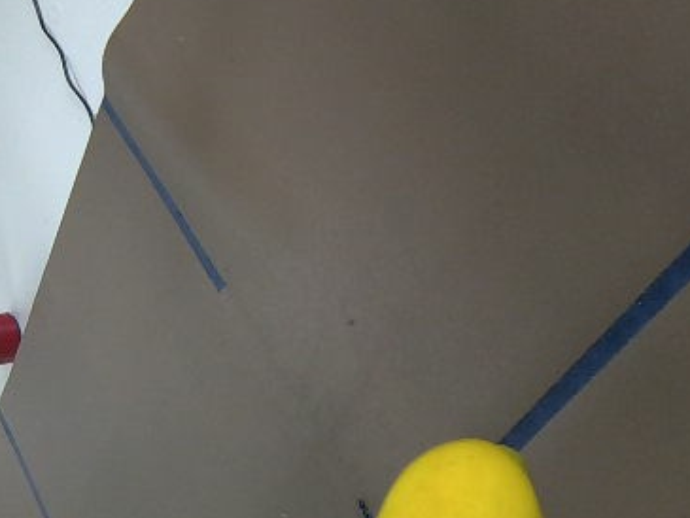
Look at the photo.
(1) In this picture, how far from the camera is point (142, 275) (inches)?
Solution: 25.5 inches
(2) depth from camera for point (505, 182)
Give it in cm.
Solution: 39.4 centimetres
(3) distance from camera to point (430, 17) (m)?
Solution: 0.416 metres
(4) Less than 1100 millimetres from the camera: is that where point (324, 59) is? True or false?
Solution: true
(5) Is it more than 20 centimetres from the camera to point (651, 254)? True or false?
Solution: true
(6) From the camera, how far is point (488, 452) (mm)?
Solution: 169 millimetres
